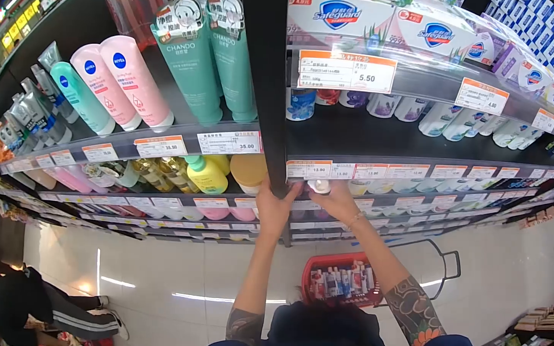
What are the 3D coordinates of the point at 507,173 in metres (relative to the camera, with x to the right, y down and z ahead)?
(0.585, -0.008, 0.380)

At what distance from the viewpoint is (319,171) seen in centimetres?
41.6

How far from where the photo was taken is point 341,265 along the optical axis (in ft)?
4.033

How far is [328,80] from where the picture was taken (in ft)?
0.678

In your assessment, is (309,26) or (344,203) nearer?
(309,26)

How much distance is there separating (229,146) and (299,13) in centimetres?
21.5

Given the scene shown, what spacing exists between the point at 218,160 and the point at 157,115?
25.4 centimetres

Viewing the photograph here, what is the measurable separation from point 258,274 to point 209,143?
26.1cm

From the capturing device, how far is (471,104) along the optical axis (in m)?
0.201

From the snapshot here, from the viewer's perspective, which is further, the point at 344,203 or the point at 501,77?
the point at 344,203

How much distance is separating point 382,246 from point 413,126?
262mm

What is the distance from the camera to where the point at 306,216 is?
2.820ft

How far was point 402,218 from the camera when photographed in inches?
34.32

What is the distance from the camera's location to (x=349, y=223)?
0.436 m

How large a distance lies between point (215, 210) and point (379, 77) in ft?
2.402

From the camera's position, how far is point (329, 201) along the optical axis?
1.492 ft

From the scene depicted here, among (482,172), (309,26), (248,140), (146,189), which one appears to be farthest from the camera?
(146,189)

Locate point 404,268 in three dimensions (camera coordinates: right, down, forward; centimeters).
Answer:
(23.7, 18.2, 36.9)

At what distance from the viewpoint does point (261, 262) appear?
1.406 ft

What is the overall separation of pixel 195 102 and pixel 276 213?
271 millimetres

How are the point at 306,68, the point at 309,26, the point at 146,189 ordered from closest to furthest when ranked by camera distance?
the point at 309,26, the point at 306,68, the point at 146,189

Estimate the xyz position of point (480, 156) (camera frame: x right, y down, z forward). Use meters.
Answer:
(0.526, -0.052, 0.441)

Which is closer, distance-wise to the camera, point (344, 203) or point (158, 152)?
point (158, 152)
